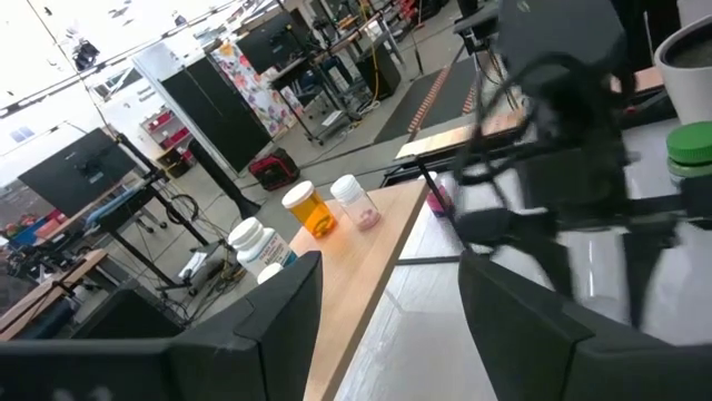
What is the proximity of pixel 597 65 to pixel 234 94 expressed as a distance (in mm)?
4878

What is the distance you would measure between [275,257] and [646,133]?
1.743 feet

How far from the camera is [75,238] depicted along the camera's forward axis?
2.74 meters

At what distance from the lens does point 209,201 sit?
12.820 feet

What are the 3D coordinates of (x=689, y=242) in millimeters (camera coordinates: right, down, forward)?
(330, 39, 357)

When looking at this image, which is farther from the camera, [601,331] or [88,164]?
[88,164]

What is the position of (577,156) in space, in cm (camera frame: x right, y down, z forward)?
(12.9, -2.8, 21.1)

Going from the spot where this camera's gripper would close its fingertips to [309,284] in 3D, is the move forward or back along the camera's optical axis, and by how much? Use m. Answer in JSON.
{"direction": "back", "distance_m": 0.024}

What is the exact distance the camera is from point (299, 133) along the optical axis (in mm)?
5105

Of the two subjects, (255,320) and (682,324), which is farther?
(682,324)

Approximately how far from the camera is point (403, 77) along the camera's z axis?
4.26m

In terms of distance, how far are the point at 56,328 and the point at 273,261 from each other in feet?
10.29

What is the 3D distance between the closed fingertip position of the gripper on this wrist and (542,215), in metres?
0.21

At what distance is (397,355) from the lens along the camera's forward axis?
45.1 centimetres

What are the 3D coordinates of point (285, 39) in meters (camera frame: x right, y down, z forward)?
(-0.776, -1.722, 3.766)

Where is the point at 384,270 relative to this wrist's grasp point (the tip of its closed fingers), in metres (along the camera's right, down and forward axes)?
(0.014, 0.046, 0.243)

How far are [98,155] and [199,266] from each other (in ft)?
3.92

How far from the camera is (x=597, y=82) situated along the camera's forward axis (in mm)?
210

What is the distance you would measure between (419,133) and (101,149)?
101.38 inches

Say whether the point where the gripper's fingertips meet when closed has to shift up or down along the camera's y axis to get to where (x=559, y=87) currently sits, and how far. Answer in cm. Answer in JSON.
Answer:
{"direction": "up", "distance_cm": 8.9}

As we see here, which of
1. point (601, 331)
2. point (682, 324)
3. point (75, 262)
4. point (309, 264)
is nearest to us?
point (601, 331)

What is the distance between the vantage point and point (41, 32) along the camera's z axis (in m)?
3.46

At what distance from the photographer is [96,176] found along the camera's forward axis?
283.2 cm

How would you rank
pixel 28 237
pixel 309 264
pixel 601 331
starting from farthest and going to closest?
pixel 28 237
pixel 309 264
pixel 601 331

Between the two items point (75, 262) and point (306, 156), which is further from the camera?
point (306, 156)

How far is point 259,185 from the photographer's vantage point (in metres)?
4.31

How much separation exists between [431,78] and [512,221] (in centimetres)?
390.6
